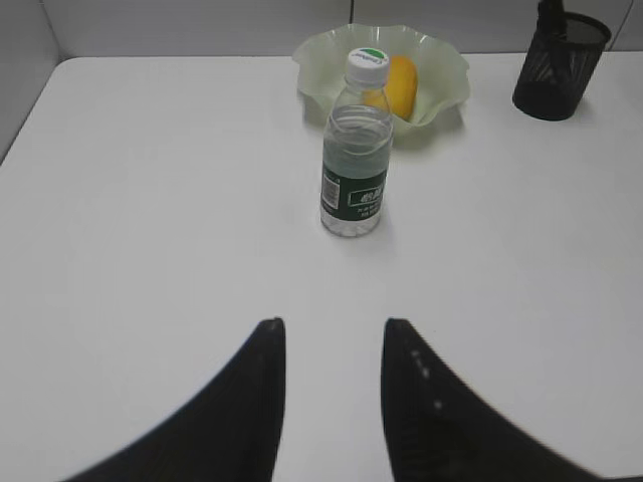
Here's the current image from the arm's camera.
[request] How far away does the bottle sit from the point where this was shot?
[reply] 15.2 in.
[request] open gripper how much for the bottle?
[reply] 2.2 in.
